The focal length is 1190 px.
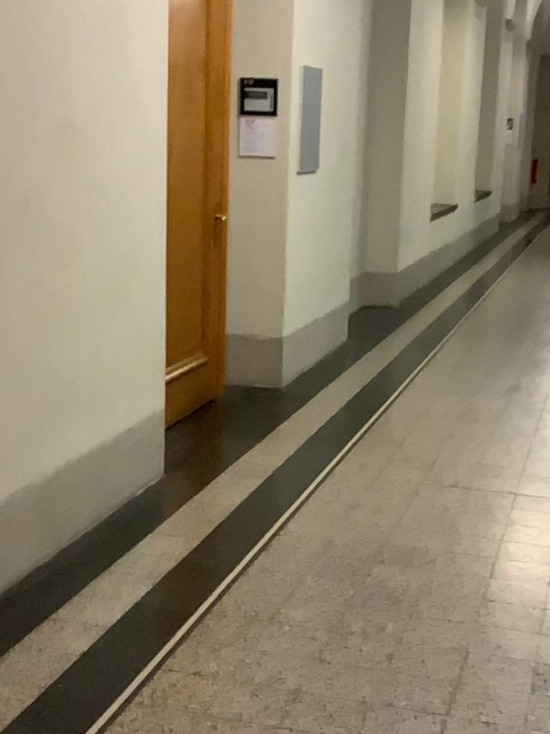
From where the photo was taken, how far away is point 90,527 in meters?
4.47

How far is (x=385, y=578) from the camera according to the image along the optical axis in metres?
4.05

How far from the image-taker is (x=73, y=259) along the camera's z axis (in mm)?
4188

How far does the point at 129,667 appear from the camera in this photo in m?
3.36

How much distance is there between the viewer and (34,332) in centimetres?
396

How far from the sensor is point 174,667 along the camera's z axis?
3369 millimetres
